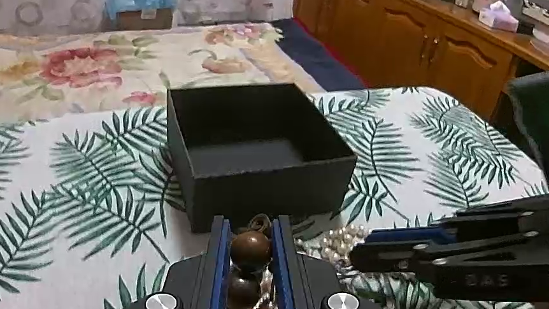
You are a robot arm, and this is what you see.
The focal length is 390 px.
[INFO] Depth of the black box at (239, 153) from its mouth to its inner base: 5.5 cm
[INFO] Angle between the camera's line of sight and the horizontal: 36 deg
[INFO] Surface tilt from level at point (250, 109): 78 deg
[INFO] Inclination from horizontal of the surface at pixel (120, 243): 0 deg
